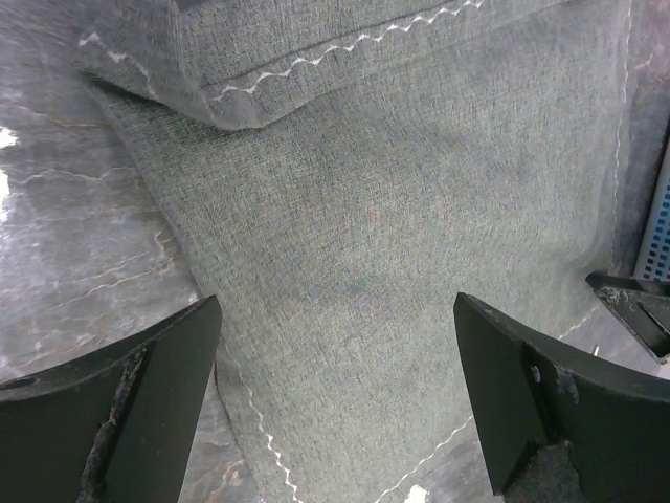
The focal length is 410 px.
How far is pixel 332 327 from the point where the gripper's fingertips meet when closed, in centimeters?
14.1

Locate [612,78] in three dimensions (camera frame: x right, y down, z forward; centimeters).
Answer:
(26.3, -16.9, 39.2)

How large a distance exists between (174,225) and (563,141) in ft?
1.139

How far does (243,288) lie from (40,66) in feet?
0.454

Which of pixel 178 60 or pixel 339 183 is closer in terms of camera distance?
pixel 178 60

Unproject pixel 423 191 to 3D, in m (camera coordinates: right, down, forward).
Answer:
(0.059, -0.045, 0.296)

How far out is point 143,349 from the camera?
95 millimetres

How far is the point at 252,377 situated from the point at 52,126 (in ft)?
0.569

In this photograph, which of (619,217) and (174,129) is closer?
(174,129)

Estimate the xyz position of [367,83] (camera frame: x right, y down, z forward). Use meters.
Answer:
(0.016, -0.103, 0.247)

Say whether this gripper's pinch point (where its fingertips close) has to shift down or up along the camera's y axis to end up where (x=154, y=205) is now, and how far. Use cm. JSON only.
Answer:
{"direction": "up", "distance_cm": 4.2}

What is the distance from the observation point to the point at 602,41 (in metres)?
0.366

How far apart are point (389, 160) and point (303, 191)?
66 millimetres

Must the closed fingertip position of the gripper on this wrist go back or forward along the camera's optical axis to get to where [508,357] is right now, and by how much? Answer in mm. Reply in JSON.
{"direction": "back", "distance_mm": 48}

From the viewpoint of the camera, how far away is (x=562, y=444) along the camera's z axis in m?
0.077

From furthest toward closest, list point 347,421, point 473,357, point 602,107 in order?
point 602,107 → point 347,421 → point 473,357

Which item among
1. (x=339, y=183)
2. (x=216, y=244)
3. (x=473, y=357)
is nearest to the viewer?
(x=473, y=357)

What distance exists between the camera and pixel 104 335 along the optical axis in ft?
0.673

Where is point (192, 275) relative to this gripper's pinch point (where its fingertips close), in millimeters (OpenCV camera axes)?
(-79, -7, 72)

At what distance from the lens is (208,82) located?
7.83 inches

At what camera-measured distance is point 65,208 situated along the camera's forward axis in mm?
181

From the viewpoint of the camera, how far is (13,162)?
0.548 ft

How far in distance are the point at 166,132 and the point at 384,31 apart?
0.461 ft

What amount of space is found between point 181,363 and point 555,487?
0.094 metres

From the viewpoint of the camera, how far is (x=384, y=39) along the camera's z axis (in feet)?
0.802

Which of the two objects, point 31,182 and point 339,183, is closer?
point 31,182

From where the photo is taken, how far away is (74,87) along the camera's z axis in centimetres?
17.1
